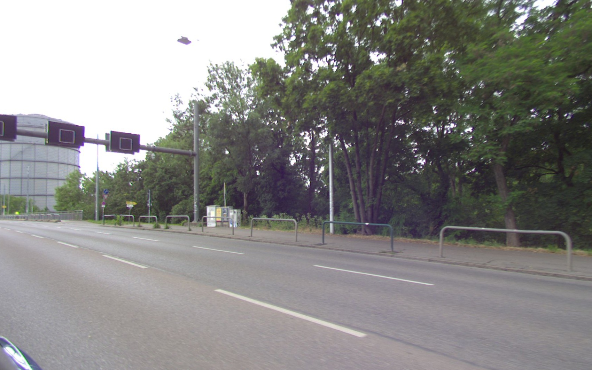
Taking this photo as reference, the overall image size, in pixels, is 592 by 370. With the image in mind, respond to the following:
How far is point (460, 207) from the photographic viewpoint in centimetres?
1748

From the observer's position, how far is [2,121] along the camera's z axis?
18435 mm

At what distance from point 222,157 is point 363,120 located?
18.4 meters

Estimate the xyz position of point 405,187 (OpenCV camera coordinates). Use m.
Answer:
(7.04, 0.16, 22.05)

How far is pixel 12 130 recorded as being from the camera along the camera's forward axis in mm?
18775

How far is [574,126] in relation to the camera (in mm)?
13484

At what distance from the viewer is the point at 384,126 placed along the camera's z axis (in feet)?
58.8

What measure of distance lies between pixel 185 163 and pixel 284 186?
65.4 ft

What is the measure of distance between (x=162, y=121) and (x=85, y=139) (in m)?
8.64

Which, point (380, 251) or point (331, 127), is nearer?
point (380, 251)

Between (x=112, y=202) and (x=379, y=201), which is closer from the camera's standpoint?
(x=379, y=201)

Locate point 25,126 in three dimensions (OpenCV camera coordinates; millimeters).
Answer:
(-14875, -3139, 19529)

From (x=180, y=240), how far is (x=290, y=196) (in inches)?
969

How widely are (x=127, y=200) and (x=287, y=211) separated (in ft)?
85.9

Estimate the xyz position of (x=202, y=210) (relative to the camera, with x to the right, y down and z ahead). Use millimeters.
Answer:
(-8147, 2188, 30355)

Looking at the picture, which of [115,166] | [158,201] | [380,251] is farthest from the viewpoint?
[115,166]

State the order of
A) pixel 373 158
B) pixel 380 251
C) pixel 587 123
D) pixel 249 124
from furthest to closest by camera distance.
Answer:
pixel 249 124 → pixel 373 158 → pixel 587 123 → pixel 380 251

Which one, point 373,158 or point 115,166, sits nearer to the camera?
point 373,158

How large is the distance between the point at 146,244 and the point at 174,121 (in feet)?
59.7

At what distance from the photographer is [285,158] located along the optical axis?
33929 millimetres

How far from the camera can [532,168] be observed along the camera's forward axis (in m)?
15.4

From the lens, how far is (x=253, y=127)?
2397 cm

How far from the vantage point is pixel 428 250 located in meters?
11.3
